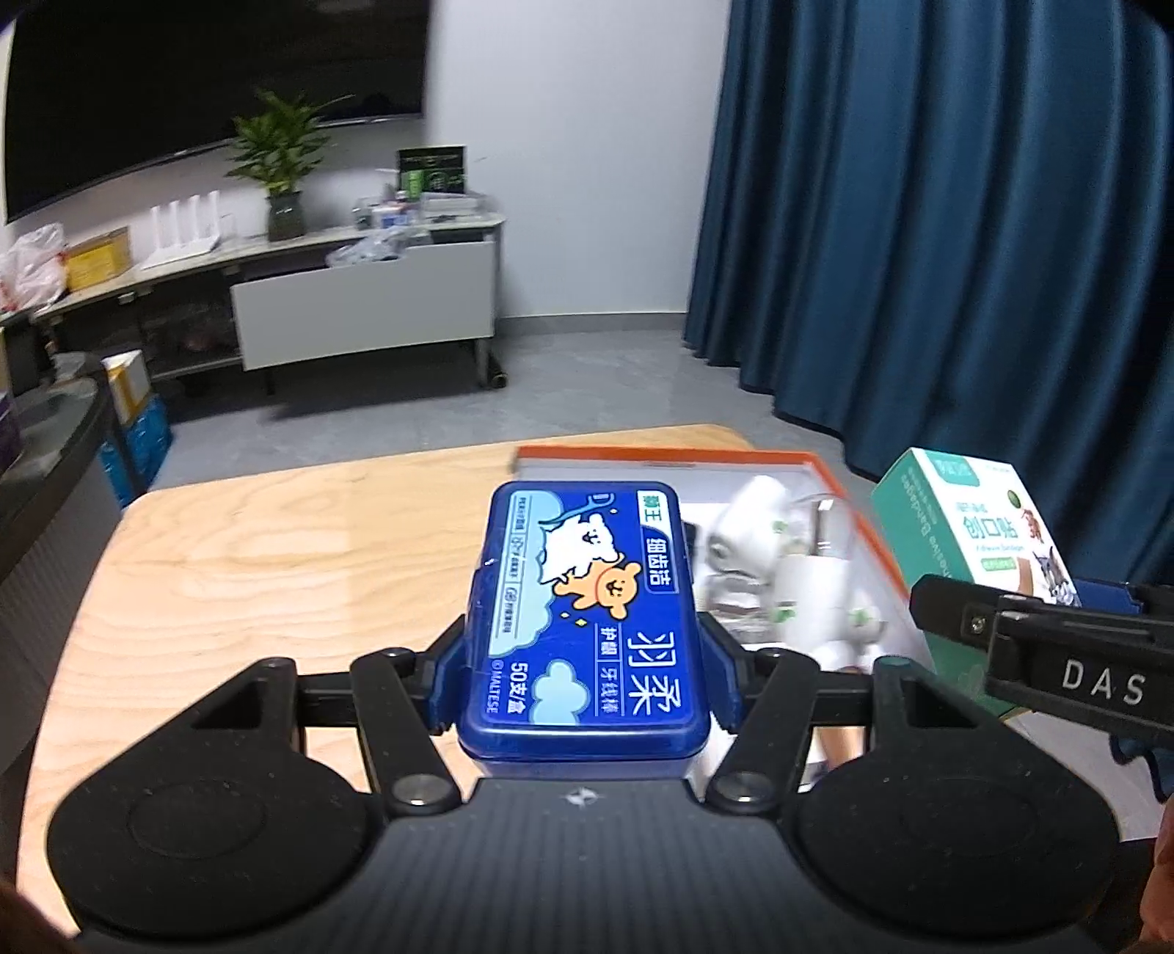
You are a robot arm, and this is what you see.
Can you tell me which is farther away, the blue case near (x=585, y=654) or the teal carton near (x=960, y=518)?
The teal carton
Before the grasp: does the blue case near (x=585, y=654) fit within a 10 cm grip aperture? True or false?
True
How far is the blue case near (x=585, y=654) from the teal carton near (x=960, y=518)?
14.0 cm
